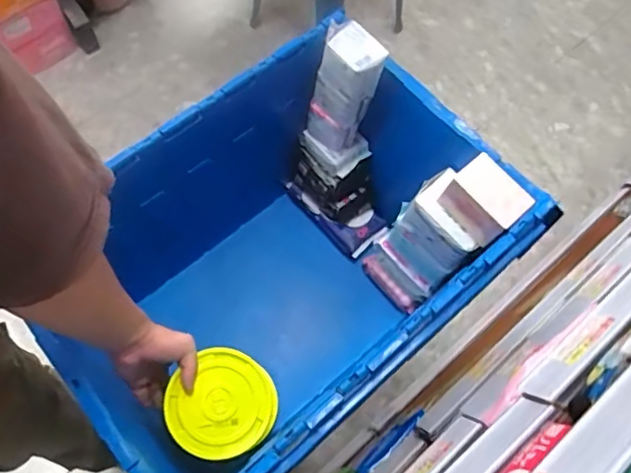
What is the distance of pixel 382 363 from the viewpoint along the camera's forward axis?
2.080 ft

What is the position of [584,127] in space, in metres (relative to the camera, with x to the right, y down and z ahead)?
(0.878, -0.356, 1.869)

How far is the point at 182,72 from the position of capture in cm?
201.6

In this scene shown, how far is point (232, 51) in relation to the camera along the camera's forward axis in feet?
6.683

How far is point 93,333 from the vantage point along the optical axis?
0.611 meters

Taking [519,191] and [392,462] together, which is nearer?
[519,191]

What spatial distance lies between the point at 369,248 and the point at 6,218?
71.6 centimetres

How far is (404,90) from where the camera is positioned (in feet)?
2.648

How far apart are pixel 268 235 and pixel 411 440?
0.444 metres

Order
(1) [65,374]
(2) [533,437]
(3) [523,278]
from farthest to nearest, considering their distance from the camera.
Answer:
(3) [523,278] > (1) [65,374] > (2) [533,437]

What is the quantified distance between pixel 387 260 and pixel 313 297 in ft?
0.528

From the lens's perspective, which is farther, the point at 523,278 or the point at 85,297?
the point at 523,278

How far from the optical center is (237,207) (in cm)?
102.0

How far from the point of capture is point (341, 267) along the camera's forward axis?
1045 mm

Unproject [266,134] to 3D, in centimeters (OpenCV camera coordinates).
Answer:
(-8.1, -16.7, 91.6)

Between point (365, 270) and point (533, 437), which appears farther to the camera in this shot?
point (365, 270)

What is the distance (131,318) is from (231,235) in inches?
17.18

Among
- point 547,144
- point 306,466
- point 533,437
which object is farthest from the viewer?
point 547,144

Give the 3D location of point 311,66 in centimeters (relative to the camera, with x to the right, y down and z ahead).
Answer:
(-0.7, -26.0, 85.9)

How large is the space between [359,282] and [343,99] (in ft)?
1.162

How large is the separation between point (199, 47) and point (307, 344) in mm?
1485

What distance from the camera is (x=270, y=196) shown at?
1080 mm

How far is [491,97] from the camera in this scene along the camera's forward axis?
6.065ft
